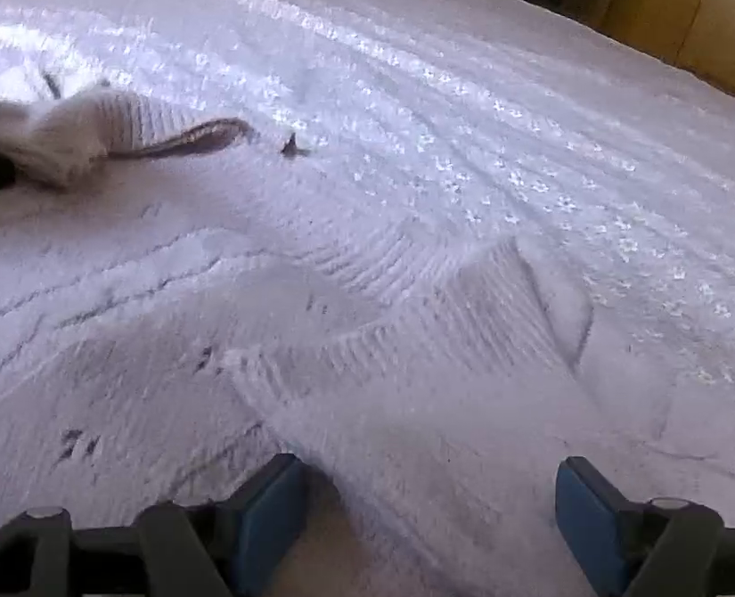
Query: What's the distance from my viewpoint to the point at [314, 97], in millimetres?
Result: ~450 mm
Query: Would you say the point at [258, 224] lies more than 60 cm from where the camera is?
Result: no
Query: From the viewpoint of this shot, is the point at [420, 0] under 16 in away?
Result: no
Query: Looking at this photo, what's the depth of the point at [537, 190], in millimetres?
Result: ~403 mm
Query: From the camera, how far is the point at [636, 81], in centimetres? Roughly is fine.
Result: ~88 cm
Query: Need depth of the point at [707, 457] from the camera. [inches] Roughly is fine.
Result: ~9 in
